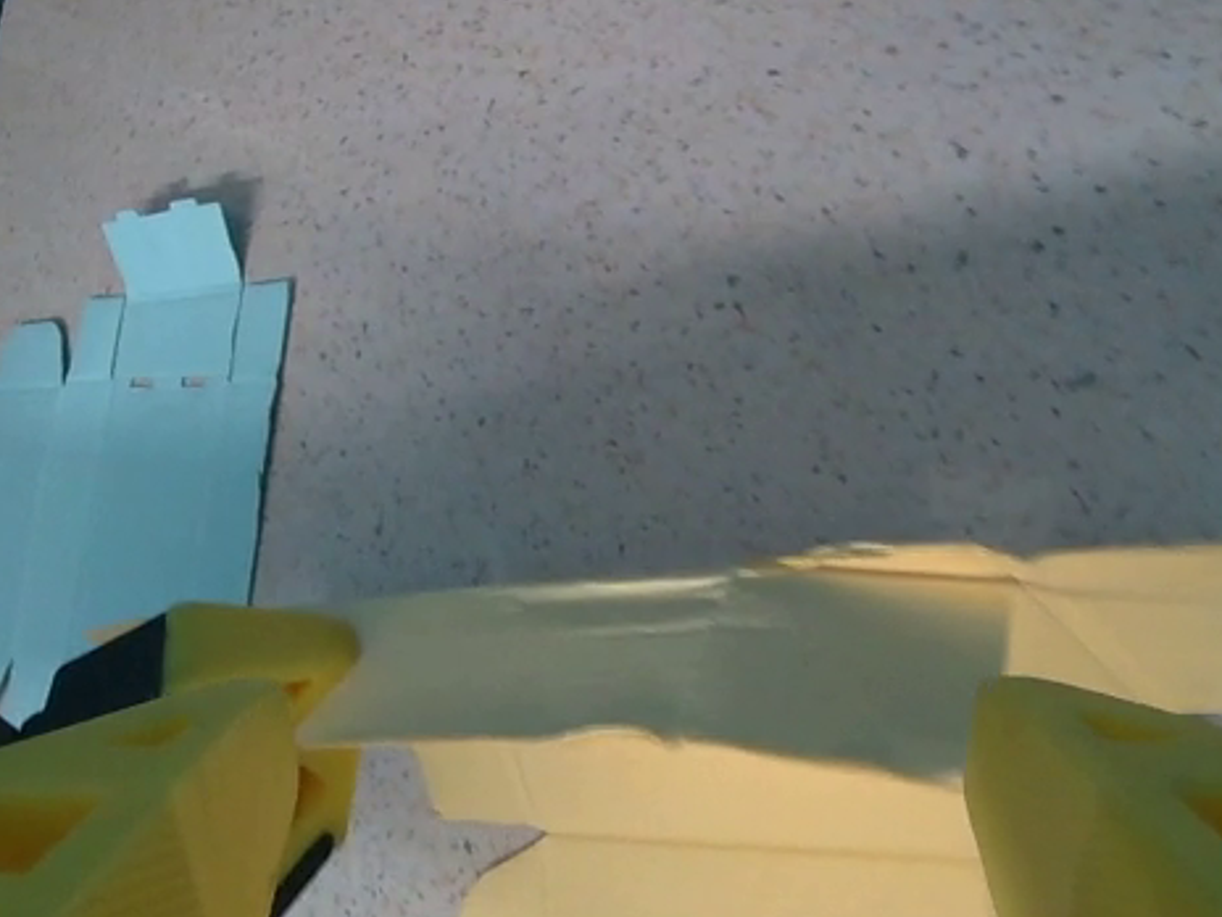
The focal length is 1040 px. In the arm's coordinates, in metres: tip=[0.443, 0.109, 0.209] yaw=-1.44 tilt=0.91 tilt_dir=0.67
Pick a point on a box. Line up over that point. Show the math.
Box: pixel (820, 665)
Spot straight below the gripper: (892, 698)
Offset right in the picture ≈ -0.012 m
Offset up in the picture ≈ 0.005 m
Picture right, in the arm's axes = (cos(yaw), sin(yaw)) = (cos(-1.44), sin(-1.44)) = (0.130, -0.991)
Picture up, in the arm's axes = (-sin(yaw), cos(yaw)) = (0.991, 0.130)
Move = offset right × picture right + offset up × picture up = -0.012 × (0.130, -0.991) + 0.005 × (0.991, 0.130) = (0.003, 0.013) m
Target = tip + move = (0.443, 0.109) + (0.003, 0.013) = (0.446, 0.122) m
Distance to move = √(0.003² + 0.013²) = 0.013 m
Lined up before moving (within 0.02 m)? 0.013 < 0.02, so yes
